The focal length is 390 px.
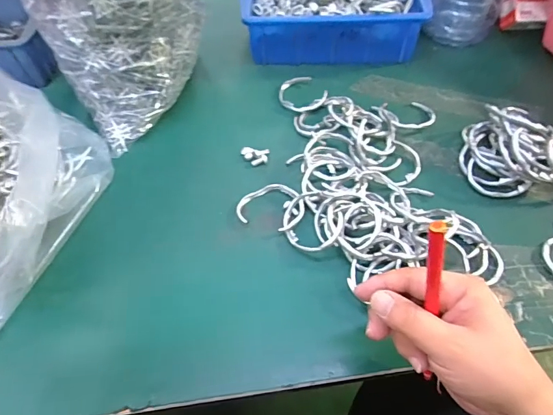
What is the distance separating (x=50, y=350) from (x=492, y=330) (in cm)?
35.0

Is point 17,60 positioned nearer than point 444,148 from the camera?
No

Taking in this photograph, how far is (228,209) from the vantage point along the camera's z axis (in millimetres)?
407

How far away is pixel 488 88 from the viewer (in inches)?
22.21

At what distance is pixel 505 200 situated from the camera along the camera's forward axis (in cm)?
40.4

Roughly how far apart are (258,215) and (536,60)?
44.1cm

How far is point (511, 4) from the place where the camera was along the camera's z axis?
538 mm

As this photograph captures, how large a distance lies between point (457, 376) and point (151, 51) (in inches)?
16.08

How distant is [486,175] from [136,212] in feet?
1.233

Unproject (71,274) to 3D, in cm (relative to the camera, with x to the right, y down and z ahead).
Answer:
(-19.5, 6.3, 37.2)

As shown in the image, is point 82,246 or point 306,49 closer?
point 82,246

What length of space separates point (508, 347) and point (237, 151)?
326 mm

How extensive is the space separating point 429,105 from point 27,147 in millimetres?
449

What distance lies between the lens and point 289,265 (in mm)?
371

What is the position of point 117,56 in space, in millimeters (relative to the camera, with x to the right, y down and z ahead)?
(-170, -161, 418)

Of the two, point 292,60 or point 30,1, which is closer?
point 30,1

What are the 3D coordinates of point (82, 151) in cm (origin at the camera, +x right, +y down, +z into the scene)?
(-22.1, -6.4, 44.5)

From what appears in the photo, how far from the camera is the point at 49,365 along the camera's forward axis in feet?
1.120

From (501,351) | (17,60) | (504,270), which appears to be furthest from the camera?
(17,60)

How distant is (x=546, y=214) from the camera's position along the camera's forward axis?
391 mm

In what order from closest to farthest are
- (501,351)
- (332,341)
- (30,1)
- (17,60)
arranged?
1. (501,351)
2. (332,341)
3. (30,1)
4. (17,60)

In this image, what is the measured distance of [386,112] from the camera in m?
0.472

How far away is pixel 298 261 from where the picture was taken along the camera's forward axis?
0.372 metres
